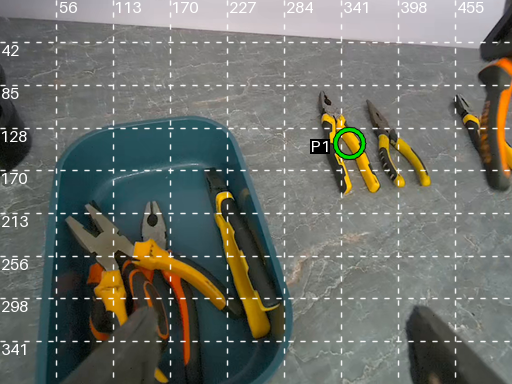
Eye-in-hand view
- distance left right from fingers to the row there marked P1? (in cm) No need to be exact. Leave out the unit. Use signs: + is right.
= 10
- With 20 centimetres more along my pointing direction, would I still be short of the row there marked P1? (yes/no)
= Yes.
